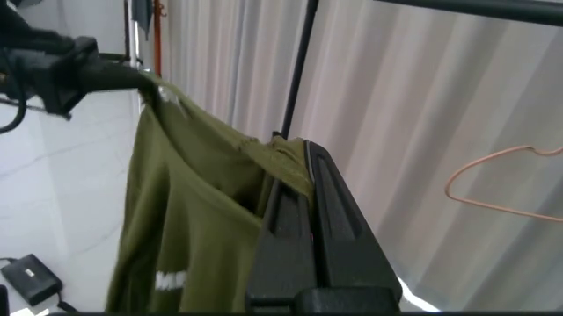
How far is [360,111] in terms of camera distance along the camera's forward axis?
1.368 meters

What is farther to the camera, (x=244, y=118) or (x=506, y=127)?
(x=244, y=118)

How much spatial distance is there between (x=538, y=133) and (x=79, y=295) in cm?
164.0

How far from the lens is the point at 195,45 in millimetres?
2502

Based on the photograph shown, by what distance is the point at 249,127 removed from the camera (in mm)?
2013

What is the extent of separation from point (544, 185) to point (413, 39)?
67.0cm

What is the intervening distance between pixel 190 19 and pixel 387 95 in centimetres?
198.9

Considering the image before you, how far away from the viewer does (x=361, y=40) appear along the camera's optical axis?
4.186ft

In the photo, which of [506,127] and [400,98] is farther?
[400,98]

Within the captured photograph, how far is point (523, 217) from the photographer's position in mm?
910

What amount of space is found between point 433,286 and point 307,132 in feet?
3.218

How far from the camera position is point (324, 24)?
1461 millimetres

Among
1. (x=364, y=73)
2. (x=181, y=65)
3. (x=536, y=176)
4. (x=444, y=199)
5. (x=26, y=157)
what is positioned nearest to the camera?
(x=536, y=176)

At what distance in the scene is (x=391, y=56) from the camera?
3.940 ft

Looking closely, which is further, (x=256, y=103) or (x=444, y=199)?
(x=256, y=103)

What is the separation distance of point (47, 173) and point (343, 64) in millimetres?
1755

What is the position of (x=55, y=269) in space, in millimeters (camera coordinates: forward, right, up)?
(1104, -872, -439)

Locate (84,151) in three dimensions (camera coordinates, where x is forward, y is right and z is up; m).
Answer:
(1.881, -1.294, 0.045)

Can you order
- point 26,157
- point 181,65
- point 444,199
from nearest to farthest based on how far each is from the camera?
point 444,199
point 26,157
point 181,65

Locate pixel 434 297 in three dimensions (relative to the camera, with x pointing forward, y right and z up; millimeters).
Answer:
(1205, 665, -596)

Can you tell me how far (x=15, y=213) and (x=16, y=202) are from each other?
9.3 centimetres

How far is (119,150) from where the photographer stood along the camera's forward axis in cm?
195.9

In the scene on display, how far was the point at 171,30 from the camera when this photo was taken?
2.821 metres
